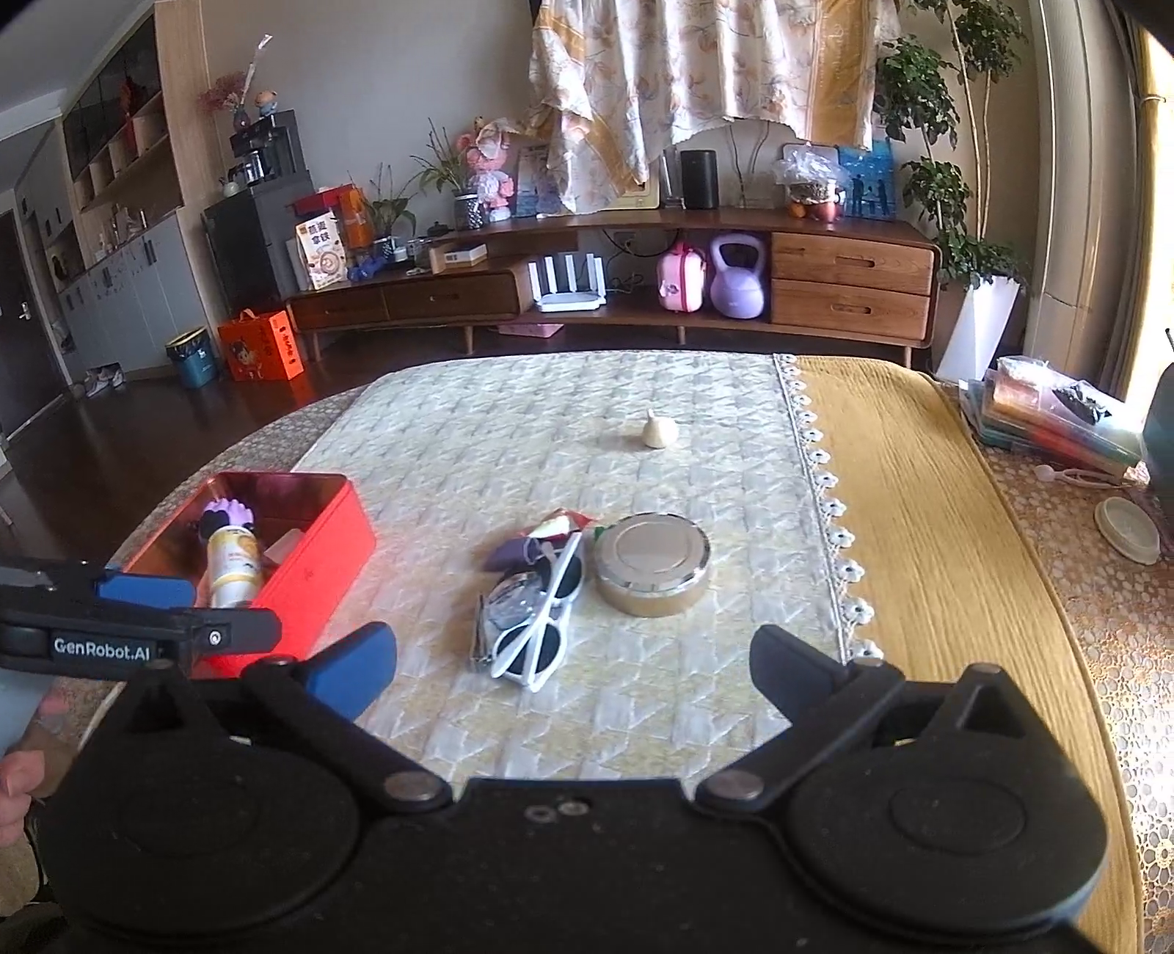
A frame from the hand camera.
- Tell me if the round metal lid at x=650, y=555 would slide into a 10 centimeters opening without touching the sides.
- Yes
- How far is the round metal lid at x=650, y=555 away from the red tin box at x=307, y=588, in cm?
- 23.2 centimeters
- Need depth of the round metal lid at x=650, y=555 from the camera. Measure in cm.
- 34.3 centimeters
